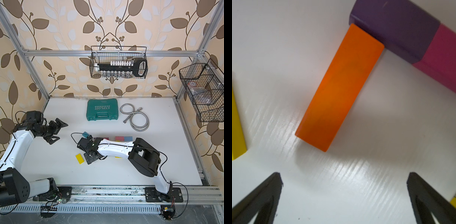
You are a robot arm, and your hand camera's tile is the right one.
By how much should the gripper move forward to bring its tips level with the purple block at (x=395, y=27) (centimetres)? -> 4.3 centimetres.
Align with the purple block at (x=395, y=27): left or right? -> Right.
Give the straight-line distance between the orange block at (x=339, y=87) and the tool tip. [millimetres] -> 68 millimetres.
